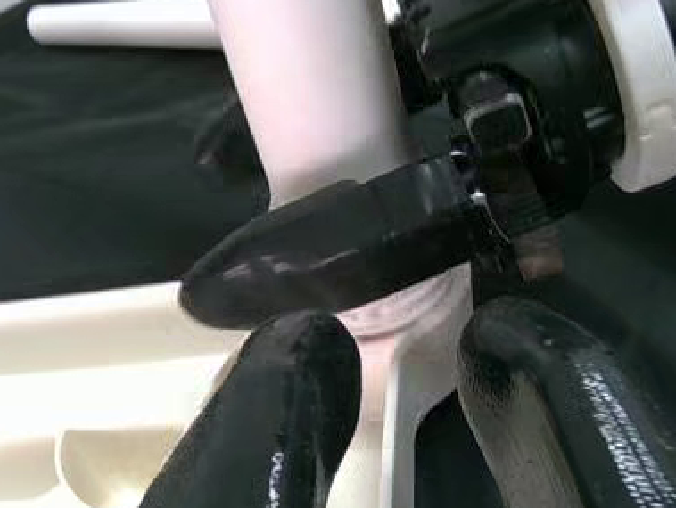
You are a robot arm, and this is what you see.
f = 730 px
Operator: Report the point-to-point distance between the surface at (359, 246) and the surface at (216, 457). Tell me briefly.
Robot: The straight-line distance between the surface at (359, 246) and the surface at (216, 457) is 8.2 centimetres.
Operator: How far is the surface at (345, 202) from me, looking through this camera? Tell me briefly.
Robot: Looking through the camera, the surface at (345, 202) is about 14.7 centimetres away.
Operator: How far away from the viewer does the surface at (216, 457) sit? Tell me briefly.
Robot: The surface at (216, 457) sits 6.5 centimetres from the camera.
